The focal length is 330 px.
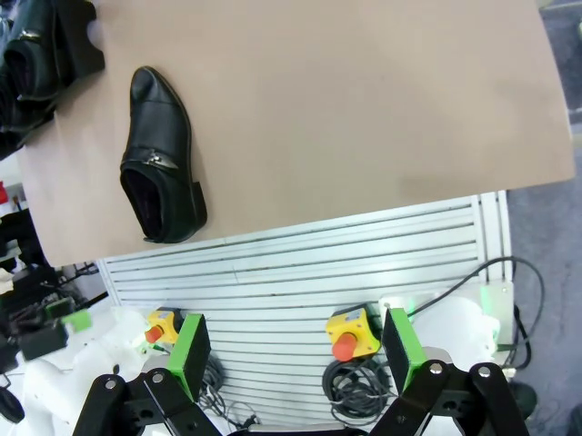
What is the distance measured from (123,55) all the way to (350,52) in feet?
1.289

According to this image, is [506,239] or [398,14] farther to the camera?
[506,239]

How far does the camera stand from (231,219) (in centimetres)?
48.0

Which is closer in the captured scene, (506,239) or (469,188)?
(469,188)

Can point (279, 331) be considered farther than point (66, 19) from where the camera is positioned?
Yes

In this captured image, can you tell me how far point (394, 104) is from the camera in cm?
34.7

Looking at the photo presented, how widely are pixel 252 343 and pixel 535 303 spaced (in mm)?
1101

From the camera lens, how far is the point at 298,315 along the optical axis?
65.8 cm

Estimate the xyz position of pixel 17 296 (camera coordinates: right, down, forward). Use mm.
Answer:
(-2331, 616, 2072)

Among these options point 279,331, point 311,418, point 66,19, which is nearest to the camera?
point 66,19

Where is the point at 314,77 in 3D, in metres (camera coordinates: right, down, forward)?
(0.029, -0.178, 0.371)

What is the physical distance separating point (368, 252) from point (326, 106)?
279 millimetres

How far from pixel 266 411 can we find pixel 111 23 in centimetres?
98.6

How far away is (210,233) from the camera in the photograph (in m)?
0.504

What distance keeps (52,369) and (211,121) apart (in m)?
0.712

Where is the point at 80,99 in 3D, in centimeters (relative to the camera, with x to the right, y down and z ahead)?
(-42.8, -25.5, 54.1)

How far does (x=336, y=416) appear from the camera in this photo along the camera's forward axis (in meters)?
0.676

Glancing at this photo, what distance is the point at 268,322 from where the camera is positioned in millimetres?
696

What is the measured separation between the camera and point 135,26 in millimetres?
443

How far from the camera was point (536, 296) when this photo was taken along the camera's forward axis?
101.8cm

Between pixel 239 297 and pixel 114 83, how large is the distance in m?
0.509

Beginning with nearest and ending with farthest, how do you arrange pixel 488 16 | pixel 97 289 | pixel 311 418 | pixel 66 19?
pixel 488 16 < pixel 66 19 < pixel 311 418 < pixel 97 289

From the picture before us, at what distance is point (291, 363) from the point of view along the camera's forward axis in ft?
2.335
